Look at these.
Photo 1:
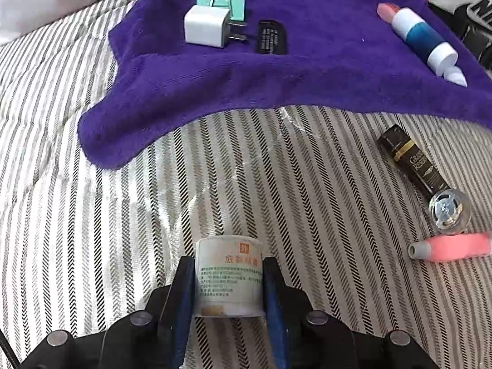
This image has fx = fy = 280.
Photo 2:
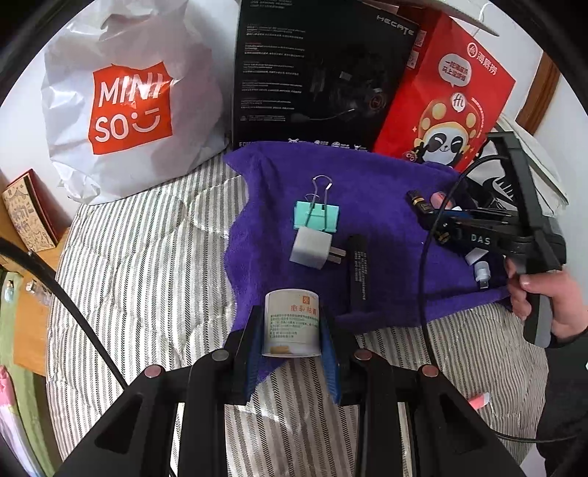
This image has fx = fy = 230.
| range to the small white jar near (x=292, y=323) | 99 millimetres |
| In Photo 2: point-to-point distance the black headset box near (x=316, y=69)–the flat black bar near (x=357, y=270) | 225 millimetres |
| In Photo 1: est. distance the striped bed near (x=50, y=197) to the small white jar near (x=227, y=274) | 114 millimetres |
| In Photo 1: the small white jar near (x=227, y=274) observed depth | 100 millimetres |
